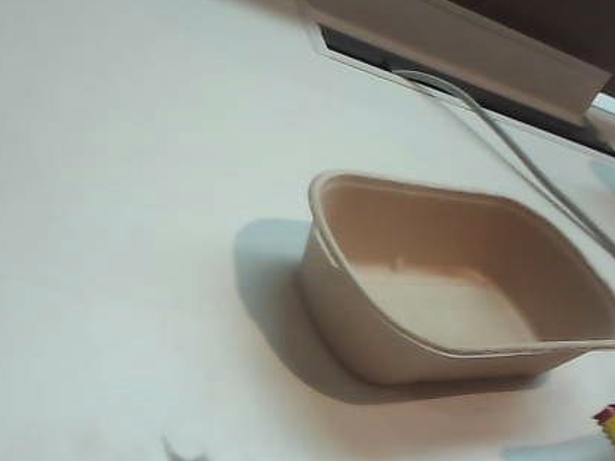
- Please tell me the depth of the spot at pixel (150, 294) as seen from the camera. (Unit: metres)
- 0.283 metres
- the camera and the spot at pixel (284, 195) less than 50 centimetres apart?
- yes
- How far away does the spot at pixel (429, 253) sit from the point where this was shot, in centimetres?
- 38.8 centimetres
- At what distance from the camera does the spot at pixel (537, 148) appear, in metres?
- 0.650 metres
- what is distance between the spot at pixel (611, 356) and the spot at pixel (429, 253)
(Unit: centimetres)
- 13.8 centimetres
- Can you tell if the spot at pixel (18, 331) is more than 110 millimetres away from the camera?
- yes
